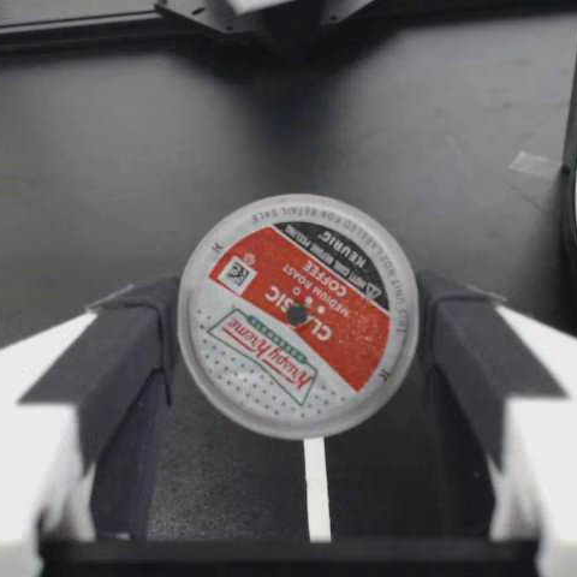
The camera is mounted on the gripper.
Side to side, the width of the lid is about 3.8 cm.
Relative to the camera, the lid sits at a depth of 12.0 cm.
